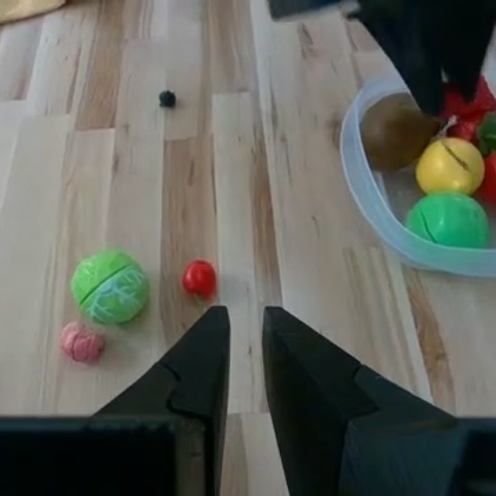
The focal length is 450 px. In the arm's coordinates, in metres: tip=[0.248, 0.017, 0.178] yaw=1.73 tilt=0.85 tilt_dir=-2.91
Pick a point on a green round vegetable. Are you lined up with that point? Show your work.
Green round vegetable: pixel (108, 287)
Where the gripper would land, going straight down: (255, 429)
Offset right in the picture: about -0.088 m
Offset up in the picture: about 0.079 m
Picture right, in the arm's axes = (cos(yaw), sin(yaw)) = (cos(1.73), sin(1.73)) = (-0.159, 0.987)
Picture up, in the arm's axes = (-sin(yaw), cos(yaw)) = (-0.987, -0.159)
Move = offset right * picture right + offset up * picture up = -0.088 * (-0.159, 0.987) + 0.079 * (-0.987, -0.159) = (-0.064, -0.099) m
New position = tip + move = (0.248, 0.017) + (-0.064, -0.099) = (0.184, -0.082) m
Distance to move = sqrt((-0.064)^2 + (-0.099)^2) = 0.118 m
Lined up (within 0.02 m)? 0.118 >= 0.02, so no
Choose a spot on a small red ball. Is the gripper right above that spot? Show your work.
Small red ball: pixel (199, 277)
Where the gripper would land, going straight down: (255, 429)
Offset right in the picture: about -0.033 m
Offset up in the picture: about 0.094 m
Picture right, in the arm's axes = (cos(yaw), sin(yaw)) = (cos(1.73), sin(1.73)) = (-0.159, 0.987)
Picture up, in the arm's axes = (-sin(yaw), cos(yaw)) = (-0.987, -0.159)
Move = offset right * picture right + offset up * picture up = -0.033 * (-0.159, 0.987) + 0.094 * (-0.987, -0.159) = (-0.088, -0.048) m
New position = tip + move = (0.248, 0.017) + (-0.088, -0.048) = (0.160, -0.031) m
Distance to move = sqrt((-0.088)^2 + (-0.048)^2) = 0.100 m
Lined up (within 0.02 m)? 0.100 >= 0.02, so no
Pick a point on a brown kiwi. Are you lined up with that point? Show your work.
Brown kiwi: pixel (401, 127)
Where the gripper would land, going straight down: (255, 429)
Offset right in the picture: about 0.112 m
Offset up in the picture: about 0.194 m
Picture right, in the arm's axes = (cos(yaw), sin(yaw)) = (cos(1.73), sin(1.73)) = (-0.159, 0.987)
Picture up, in the arm's axes = (-sin(yaw), cos(yaw)) = (-0.987, -0.159)
Move = offset right * picture right + offset up * picture up = 0.112 * (-0.159, 0.987) + 0.194 * (-0.987, -0.159) = (-0.209, 0.080) m
New position = tip + move = (0.248, 0.017) + (-0.209, 0.080) = (0.039, 0.097) m
Distance to move = sqrt((-0.209)^2 + 0.080^2) = 0.224 m
Lined up (within 0.02 m)? 0.224 >= 0.02, so no
